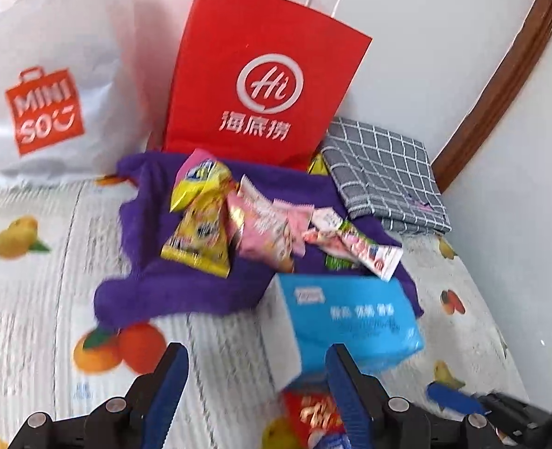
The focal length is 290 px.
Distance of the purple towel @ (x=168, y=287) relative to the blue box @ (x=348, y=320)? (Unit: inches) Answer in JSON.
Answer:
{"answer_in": 6.0}
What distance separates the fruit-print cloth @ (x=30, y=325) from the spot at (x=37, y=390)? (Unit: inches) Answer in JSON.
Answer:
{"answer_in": 2.4}
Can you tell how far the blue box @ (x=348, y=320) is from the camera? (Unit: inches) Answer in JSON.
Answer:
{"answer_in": 8.9}
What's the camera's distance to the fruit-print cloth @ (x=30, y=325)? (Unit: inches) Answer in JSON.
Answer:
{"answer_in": 6.6}
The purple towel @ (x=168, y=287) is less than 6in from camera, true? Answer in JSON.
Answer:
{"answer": false}
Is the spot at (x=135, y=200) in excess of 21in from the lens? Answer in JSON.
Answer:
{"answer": false}
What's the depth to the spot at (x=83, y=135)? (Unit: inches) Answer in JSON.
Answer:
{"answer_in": 10.2}
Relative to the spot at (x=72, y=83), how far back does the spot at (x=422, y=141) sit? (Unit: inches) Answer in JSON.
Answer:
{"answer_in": 17.1}
